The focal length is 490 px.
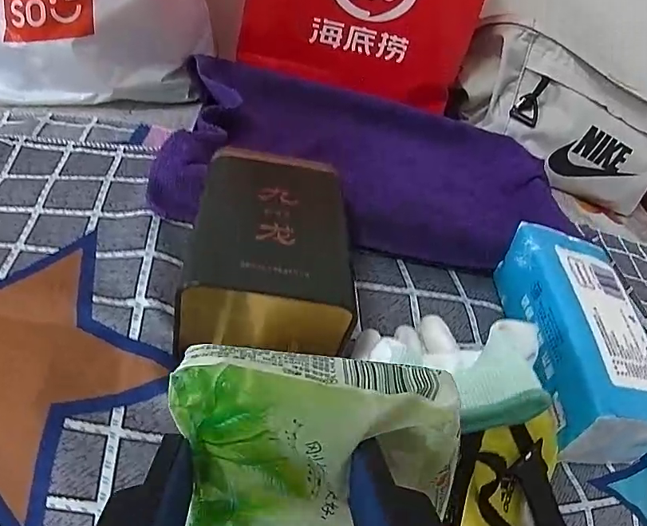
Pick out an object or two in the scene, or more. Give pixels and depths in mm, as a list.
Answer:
- green tissue pack (317,448): 114 mm
- dark tin box (269,257): 219 mm
- purple towel (380,169): 430 mm

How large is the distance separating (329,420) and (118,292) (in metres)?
0.18

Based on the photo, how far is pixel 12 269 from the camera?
0.24 metres

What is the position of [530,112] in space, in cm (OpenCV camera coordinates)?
(23.5, -17.3, 50.3)

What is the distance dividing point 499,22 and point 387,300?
0.37 meters

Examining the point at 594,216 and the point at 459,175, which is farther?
the point at 594,216

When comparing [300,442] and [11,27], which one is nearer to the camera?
[300,442]

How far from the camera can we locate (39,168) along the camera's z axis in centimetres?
32.2

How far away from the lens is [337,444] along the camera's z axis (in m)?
0.11

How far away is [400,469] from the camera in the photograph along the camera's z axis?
0.388ft

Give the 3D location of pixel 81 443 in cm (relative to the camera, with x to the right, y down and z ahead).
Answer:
(-10.5, 7.8, 18.6)

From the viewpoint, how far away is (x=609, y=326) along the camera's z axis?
27.0cm

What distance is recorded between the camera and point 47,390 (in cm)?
19.9

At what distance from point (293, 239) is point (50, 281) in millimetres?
141

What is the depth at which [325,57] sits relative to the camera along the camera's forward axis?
18.11 inches

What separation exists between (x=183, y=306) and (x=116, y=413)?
0.06 metres

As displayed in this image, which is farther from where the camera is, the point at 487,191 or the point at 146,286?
the point at 487,191

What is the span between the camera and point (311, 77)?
1.549 feet
